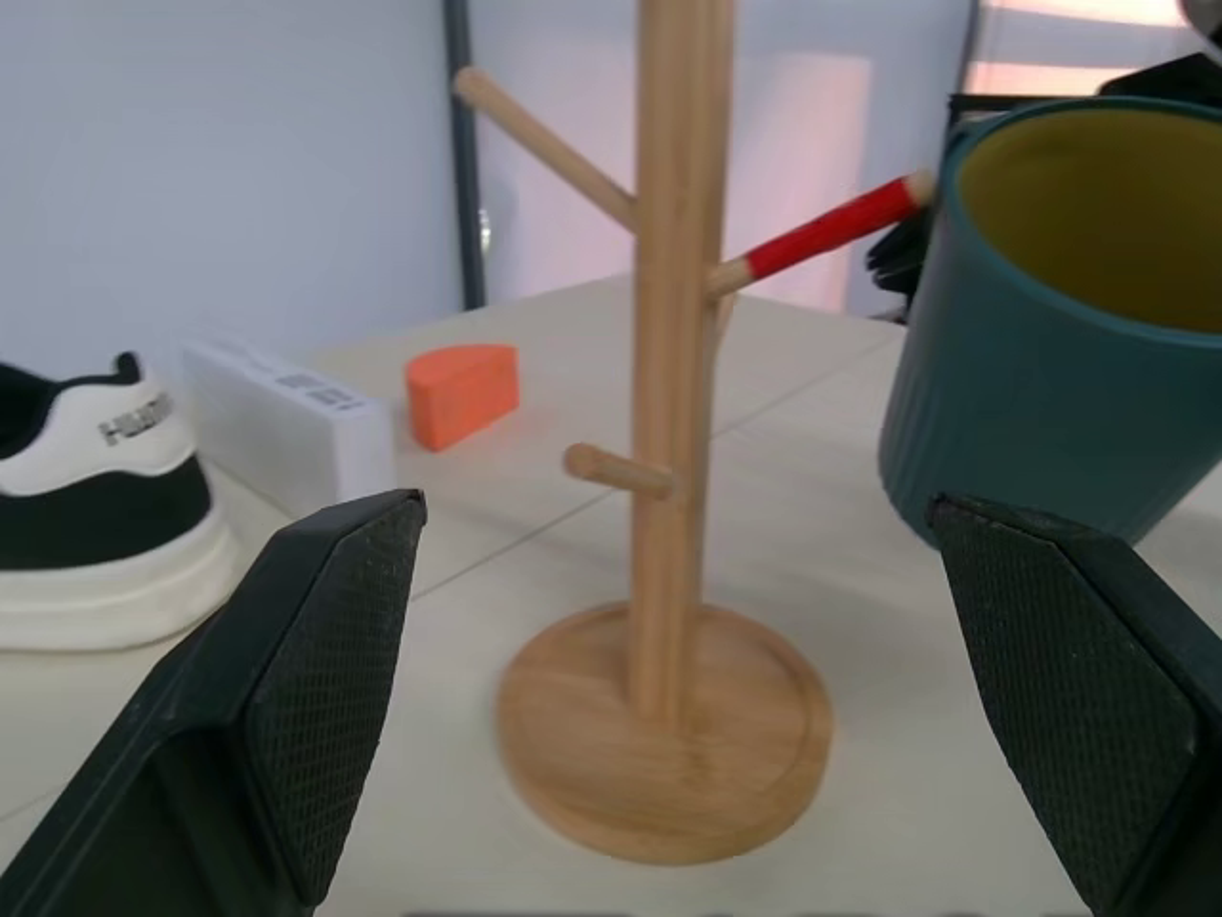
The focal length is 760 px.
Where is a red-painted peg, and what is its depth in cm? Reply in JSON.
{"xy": [829, 226], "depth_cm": 18.9}
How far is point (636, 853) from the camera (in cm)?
24.0
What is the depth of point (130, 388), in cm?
31.4
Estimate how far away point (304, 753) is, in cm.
6.5
